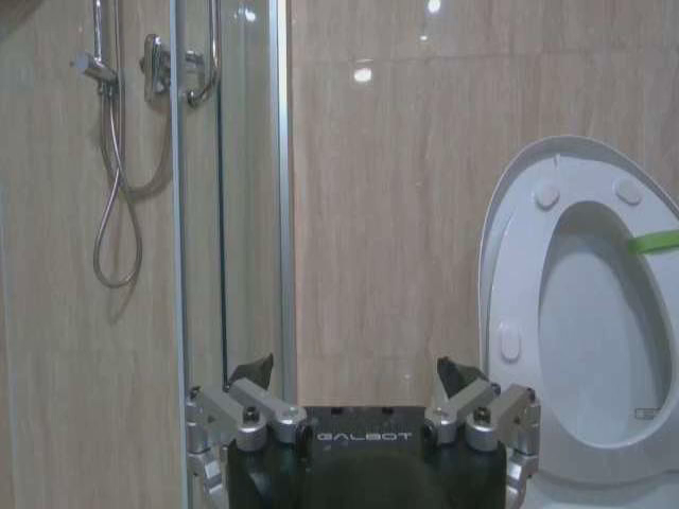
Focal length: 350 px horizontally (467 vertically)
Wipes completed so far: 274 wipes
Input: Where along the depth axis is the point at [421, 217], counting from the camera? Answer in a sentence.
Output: From the look of it, the point at [421, 217] is 0.883 m from the camera.
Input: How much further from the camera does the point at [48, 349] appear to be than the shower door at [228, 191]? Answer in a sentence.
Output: Relative to the camera, the point at [48, 349] is deeper than the shower door at [228, 191] by 0.411 m.
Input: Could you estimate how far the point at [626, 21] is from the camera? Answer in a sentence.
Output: The distance between the lens and the point at [626, 21] is 0.837 m.
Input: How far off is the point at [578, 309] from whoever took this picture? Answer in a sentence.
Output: The point at [578, 309] has a depth from the camera of 0.620 m.
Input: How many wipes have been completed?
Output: So far, 274 wipes have been completed.
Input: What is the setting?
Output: A bathroom with beige walls
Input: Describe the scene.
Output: A white toilet with its seat raised stands on the right against a beige, wood-grain wall. On the left, a handheld shower with a metal hose hangs beside a glass panel with a metal handle. A dark gripper with silver linkages reaches in from the bottom.
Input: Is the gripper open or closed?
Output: The gripper is open, with its two fingers spread wide apart.
